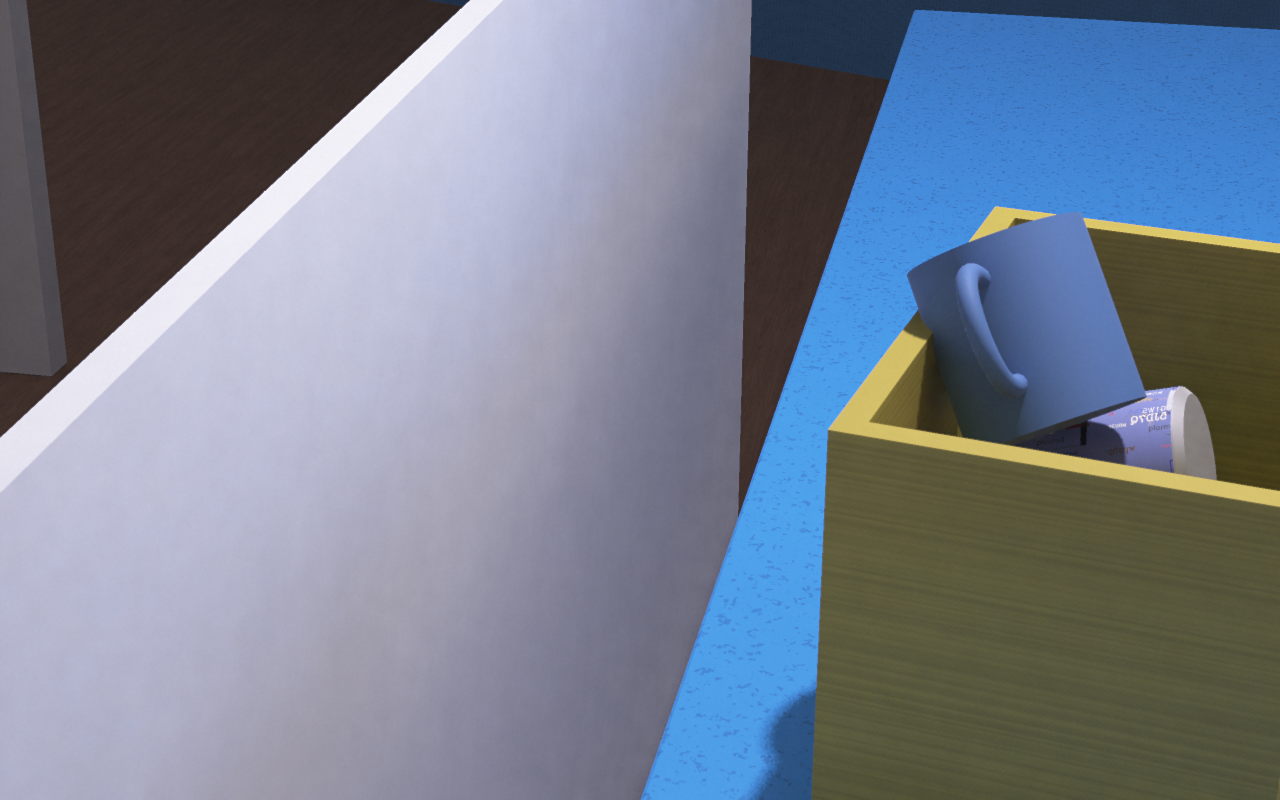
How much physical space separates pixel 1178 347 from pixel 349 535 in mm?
448

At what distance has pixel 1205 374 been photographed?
3.805 feet

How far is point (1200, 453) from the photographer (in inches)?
42.17

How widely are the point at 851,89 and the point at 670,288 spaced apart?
10.137 feet

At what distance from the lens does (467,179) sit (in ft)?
4.41

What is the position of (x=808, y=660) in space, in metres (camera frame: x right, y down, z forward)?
(0.090, 0.139, 1.180)

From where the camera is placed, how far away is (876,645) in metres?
0.96

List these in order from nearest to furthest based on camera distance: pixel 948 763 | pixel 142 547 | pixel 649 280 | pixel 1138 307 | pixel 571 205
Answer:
pixel 142 547 < pixel 948 763 < pixel 1138 307 < pixel 571 205 < pixel 649 280

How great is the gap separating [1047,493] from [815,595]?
14.01 inches

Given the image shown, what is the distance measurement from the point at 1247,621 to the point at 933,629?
13.2 cm

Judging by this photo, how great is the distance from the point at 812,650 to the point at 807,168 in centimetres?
345.0

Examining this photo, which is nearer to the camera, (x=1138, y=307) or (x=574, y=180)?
(x=1138, y=307)

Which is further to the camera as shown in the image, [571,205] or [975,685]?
[571,205]

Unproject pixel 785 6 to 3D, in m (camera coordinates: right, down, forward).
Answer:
(0.345, -0.932, 5.239)

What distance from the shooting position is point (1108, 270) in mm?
1157

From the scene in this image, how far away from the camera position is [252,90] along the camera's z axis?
5059mm

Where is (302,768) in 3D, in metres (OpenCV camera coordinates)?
(-0.172, 0.188, 1.128)

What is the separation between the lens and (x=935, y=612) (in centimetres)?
94.3

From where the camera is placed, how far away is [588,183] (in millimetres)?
1689

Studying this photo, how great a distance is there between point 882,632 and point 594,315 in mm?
827

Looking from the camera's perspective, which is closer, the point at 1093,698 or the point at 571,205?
the point at 1093,698

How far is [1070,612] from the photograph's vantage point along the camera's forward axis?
0.92m

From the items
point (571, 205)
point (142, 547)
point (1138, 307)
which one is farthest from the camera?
point (571, 205)
